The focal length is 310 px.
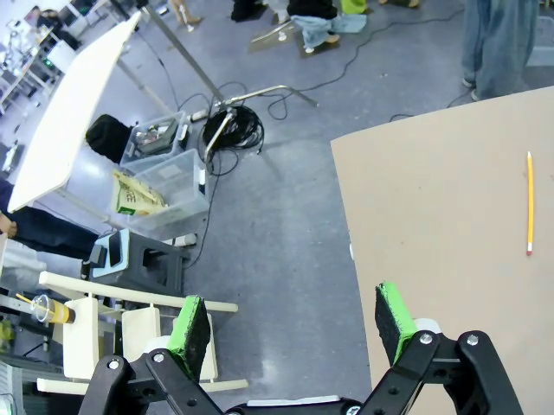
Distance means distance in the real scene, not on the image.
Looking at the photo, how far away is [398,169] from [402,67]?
1.529 m

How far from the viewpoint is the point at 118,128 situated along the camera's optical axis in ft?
6.917

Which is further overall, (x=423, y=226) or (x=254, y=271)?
(x=254, y=271)

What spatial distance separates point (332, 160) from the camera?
5.272 ft

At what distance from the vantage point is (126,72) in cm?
175.2

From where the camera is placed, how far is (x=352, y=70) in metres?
1.800

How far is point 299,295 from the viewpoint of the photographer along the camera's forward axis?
1.400m

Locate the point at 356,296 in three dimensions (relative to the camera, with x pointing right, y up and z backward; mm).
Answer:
(347, -372, -1306)

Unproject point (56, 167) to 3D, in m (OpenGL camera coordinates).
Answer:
(-0.884, 0.179, -1.036)

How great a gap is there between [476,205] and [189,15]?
135.06 inches

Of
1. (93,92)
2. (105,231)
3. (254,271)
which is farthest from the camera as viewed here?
(105,231)

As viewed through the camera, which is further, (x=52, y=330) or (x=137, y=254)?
(x=52, y=330)

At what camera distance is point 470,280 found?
1.257 ft

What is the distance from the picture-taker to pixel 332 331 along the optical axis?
1282mm

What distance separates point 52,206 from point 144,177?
63.87 inches

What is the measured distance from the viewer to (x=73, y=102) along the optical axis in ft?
4.179

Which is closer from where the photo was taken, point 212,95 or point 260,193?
point 260,193

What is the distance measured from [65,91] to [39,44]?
426.8 cm

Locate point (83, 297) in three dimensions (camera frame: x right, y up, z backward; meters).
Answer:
(-0.753, -0.336, -1.031)

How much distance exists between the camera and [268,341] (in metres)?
1.366

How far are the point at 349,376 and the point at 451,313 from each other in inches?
38.42

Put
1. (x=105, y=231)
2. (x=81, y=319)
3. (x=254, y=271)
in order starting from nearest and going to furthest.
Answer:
1. (x=81, y=319)
2. (x=254, y=271)
3. (x=105, y=231)

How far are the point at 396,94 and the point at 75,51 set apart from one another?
5.542 metres
